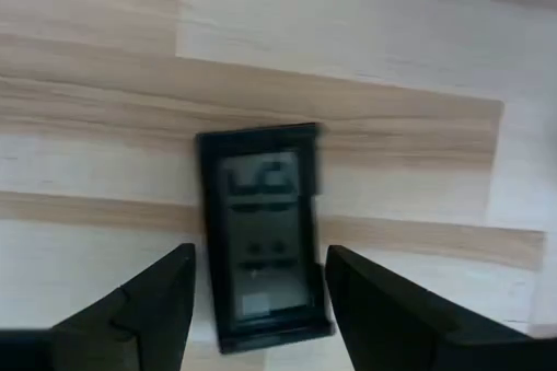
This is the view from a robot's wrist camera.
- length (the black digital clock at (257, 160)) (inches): 2.7
